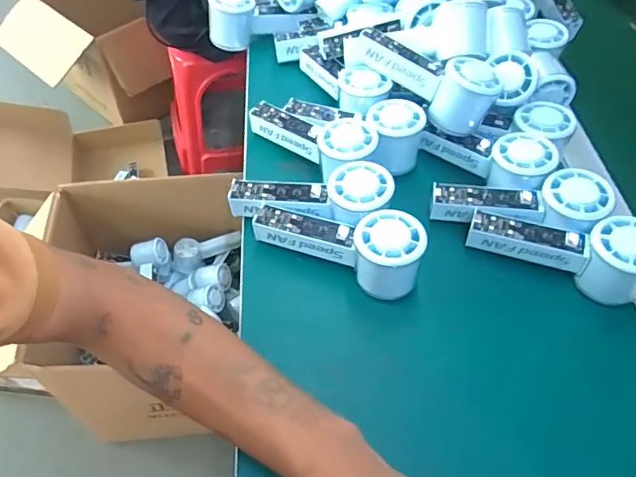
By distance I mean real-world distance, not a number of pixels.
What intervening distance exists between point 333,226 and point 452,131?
0.590 ft

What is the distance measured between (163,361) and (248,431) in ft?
0.26

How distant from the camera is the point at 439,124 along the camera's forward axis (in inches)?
20.37

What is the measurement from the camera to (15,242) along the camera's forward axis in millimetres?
299

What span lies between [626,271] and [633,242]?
2.9 cm

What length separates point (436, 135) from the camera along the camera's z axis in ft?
1.71

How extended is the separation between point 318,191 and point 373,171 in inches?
2.08

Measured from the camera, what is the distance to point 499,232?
0.45 m

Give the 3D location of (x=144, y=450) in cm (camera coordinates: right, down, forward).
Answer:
(-36.7, 44.7, 101.5)

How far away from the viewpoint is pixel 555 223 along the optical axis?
0.45 meters

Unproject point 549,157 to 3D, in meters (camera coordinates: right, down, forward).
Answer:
(0.211, -0.074, 0.464)

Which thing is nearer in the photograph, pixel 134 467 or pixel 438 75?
pixel 438 75

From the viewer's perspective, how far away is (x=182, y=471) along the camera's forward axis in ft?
3.21

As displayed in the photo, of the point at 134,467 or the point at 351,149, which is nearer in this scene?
the point at 351,149

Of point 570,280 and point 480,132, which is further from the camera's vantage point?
point 480,132

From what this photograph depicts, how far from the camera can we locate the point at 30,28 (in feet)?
4.68

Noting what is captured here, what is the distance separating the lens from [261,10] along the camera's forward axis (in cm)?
64.2

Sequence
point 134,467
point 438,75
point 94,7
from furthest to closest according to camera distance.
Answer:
point 94,7 > point 134,467 > point 438,75

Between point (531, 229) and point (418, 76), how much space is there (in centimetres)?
18.9

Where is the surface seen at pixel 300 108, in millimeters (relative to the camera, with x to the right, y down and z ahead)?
(-20, -143, 537)

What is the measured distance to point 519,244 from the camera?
44.6cm

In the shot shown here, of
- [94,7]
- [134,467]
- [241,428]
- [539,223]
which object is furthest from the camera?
[94,7]

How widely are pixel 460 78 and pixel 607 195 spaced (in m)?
0.17
